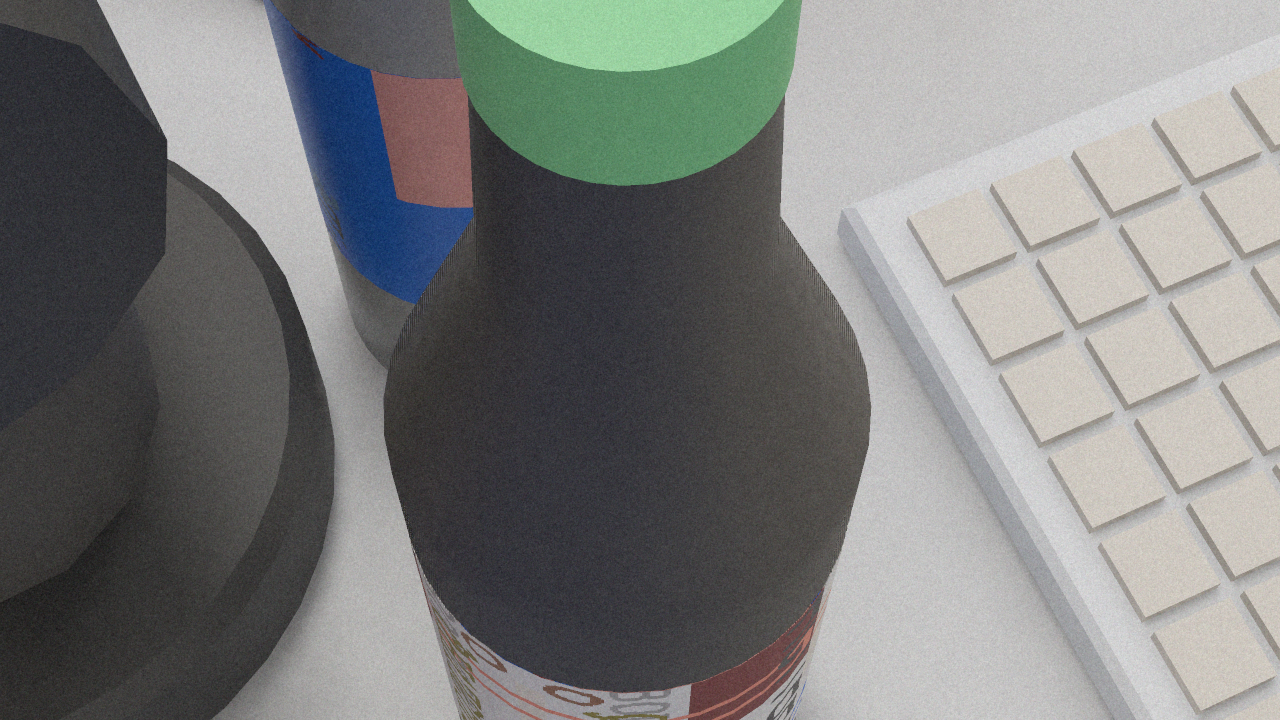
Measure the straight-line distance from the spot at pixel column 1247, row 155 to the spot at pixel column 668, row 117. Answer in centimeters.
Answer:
27.1 cm
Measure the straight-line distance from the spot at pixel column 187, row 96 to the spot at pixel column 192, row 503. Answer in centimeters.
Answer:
11.6 cm
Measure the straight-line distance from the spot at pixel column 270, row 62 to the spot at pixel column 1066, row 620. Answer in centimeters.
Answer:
20.6 cm
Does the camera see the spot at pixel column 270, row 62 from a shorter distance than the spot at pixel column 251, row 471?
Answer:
No
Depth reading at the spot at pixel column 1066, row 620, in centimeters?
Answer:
37.0 cm
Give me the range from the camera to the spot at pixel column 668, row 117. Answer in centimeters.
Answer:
16.0 cm
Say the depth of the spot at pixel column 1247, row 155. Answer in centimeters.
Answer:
40.2 cm
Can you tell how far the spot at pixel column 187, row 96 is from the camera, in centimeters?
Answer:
42.7 cm
